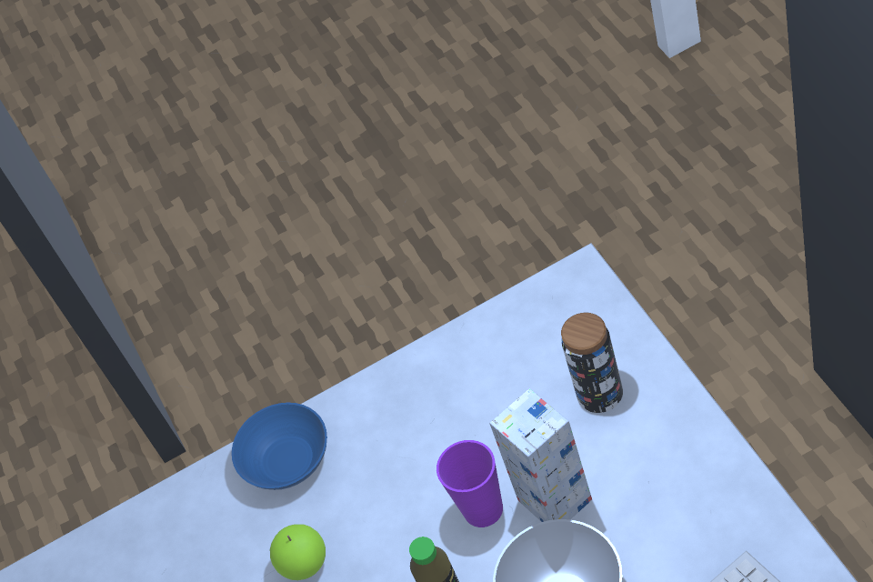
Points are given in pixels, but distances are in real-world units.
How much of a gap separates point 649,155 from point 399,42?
651mm

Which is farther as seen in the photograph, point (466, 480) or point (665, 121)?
point (665, 121)

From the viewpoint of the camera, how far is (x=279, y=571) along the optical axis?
2074 millimetres

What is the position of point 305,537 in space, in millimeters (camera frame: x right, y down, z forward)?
(-162, 305, 2068)

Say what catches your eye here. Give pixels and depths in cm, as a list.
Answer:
- box (541, 458): 194.0 cm
- jar (591, 362): 205.5 cm

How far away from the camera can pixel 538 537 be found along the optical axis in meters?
2.023

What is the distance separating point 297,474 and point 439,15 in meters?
1.626

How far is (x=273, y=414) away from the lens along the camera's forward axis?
222.8cm

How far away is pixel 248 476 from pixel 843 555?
3.338 feet

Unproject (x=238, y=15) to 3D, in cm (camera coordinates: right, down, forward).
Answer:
(-43.9, -61.1, 372.3)

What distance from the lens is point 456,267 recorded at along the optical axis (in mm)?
3165

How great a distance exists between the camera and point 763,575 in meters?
1.952

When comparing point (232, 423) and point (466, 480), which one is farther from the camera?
point (232, 423)

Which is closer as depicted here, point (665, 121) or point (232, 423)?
point (232, 423)

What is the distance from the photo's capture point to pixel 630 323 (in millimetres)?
2225

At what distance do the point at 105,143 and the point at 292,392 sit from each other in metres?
0.835

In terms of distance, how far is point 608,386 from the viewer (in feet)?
6.913

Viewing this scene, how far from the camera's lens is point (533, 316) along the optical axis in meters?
2.266
